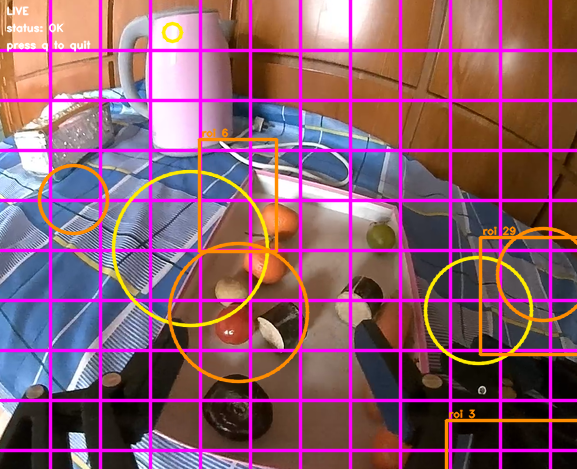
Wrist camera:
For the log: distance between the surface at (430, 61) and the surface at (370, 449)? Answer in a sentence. The segment joining the surface at (430, 61) and the surface at (370, 449) has a length of 57.2cm.
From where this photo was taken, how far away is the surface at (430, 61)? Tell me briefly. The camera depth at the surface at (430, 61) is 40.6cm.
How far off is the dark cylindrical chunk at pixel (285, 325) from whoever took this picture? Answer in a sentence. Judging by eye, the dark cylindrical chunk at pixel (285, 325) is 18.7cm from the camera.
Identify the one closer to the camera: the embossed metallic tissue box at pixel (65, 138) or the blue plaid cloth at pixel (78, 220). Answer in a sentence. In the depth comparison of the embossed metallic tissue box at pixel (65, 138) and the blue plaid cloth at pixel (78, 220), the closer one is the blue plaid cloth.
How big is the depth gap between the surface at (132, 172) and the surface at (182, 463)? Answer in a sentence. The distance from the camera to the surface at (132, 172) exceeds that to the surface at (182, 463) by 24.8cm.
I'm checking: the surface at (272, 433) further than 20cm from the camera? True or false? false
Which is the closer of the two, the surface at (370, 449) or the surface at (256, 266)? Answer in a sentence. Checking the surface at (370, 449) against the surface at (256, 266), the one with less depth is the surface at (370, 449).
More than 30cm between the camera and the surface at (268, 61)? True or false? true
